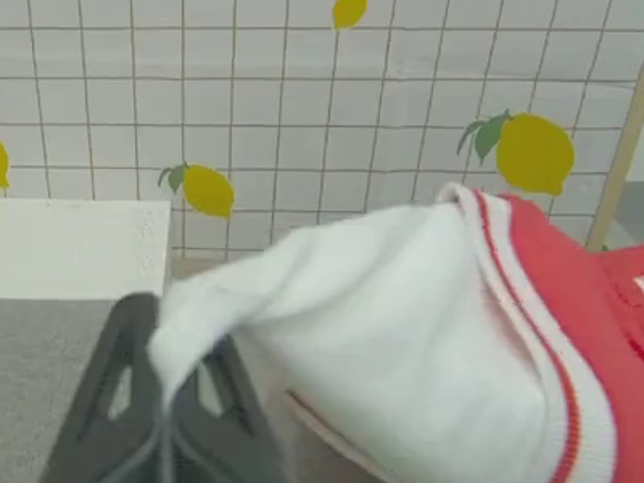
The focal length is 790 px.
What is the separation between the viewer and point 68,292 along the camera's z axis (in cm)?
69.4

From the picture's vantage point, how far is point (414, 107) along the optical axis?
833mm

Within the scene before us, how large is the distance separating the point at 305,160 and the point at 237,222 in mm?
103

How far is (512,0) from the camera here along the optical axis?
0.791 m

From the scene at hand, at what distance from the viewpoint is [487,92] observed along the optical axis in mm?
835

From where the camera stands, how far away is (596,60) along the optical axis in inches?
32.83

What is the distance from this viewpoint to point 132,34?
745mm

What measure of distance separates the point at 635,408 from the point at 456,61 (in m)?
0.684

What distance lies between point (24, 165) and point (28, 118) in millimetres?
55

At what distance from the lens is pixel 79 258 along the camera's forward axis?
2.441 feet

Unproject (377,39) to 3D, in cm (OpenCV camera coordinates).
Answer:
(4.9, -19.5, 79.0)

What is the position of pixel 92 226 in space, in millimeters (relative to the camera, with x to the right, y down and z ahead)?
(-237, -18, 792)

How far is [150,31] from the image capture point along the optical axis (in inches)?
29.39

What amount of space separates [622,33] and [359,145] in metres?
0.259

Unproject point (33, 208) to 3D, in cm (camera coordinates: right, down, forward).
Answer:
(-31.3, -3.9, 81.6)

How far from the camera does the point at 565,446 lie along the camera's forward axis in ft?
0.497
